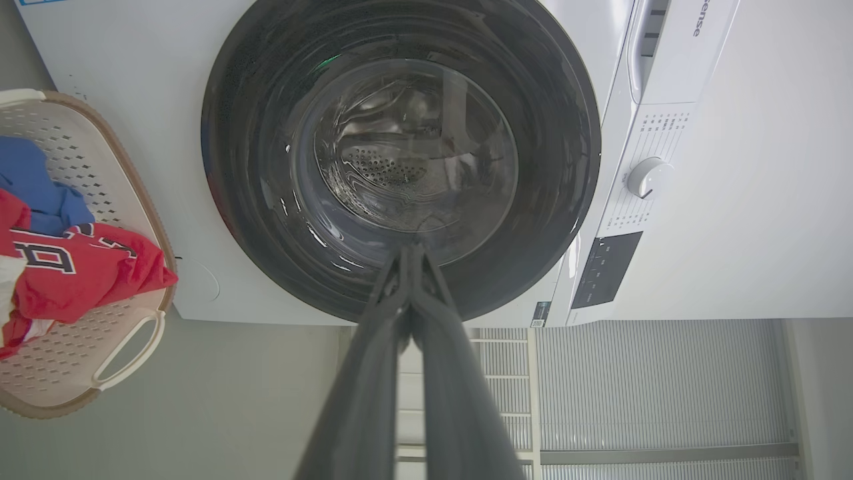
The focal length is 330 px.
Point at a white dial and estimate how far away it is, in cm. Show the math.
Pixel: (648, 178)
Edges: (635, 195), (660, 158)
Size in pixels = sqrt((660 - 635)**2 + (195 - 158)**2) = 45 px
Real size ~ 5.9 cm
Depth = focal length * real size / size in pixels = 330 * 5.9 / 45 = 43.3 cm
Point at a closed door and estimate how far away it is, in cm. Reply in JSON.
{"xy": [400, 153], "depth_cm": 48.3}
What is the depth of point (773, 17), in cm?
35.3
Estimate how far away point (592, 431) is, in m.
1.75
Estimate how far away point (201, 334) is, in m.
0.73
